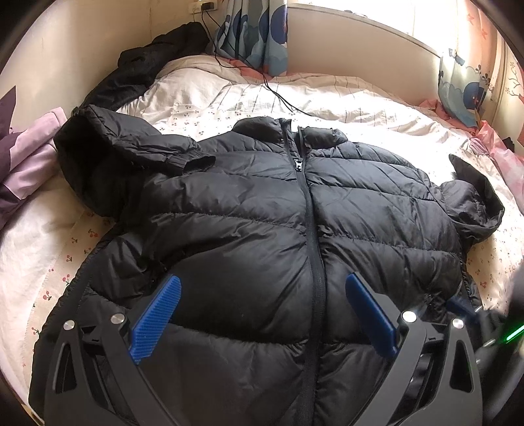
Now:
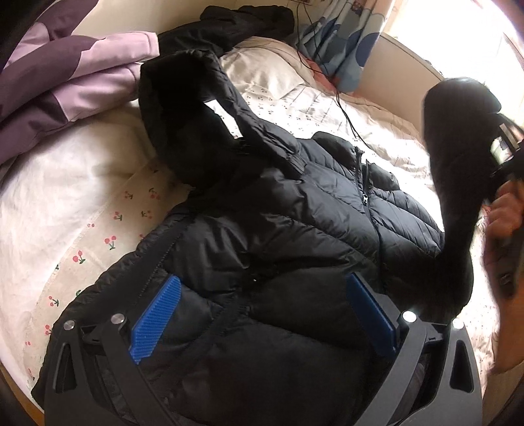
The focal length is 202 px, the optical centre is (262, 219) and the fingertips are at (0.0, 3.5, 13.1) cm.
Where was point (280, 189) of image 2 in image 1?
[158, 190]
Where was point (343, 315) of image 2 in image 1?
[234, 300]
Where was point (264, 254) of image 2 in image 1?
[154, 253]
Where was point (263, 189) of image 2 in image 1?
[147, 196]
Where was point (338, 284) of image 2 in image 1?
[218, 265]
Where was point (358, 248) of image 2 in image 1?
[261, 217]
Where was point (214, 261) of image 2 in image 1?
[119, 271]
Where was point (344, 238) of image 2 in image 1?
[235, 213]
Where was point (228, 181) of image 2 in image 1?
[127, 201]
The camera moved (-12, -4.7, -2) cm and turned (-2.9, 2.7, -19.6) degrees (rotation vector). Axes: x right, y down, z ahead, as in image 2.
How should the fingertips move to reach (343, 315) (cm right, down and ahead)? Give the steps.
Match in image 1: (234, 300)
Lens distortion: too large to triangulate
Estimated depth: about 16.3 cm
Right of the camera: about 7.5 cm
Down from the camera: about 8.9 cm
Offset = (right, down, depth) - fingertips = (7.5, 8.9, 16.3) - (0.0, 3.5, 13.1) = (7.5, 5.4, 3.2) cm
Would closing now pinch that exact spot? no
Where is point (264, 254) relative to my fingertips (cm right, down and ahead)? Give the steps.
Match in image 1: (154, 253)
Lens distortion: too large to triangulate
Estimated depth: about 19.2 cm
Right of the camera = (x - centre x) * depth / focal length = (264 - 262) * 19.2 / 202 = 0.2 cm
Down from the camera = (y - centre y) * depth / focal length = (254 - 219) * 19.2 / 202 = 3.3 cm
Offset = (right, down, depth) - fingertips = (0.2, 3.3, 19.2) - (0.0, 3.5, 13.1) = (0.2, -0.2, 6.1) cm
Would closing now pinch that exact spot? no
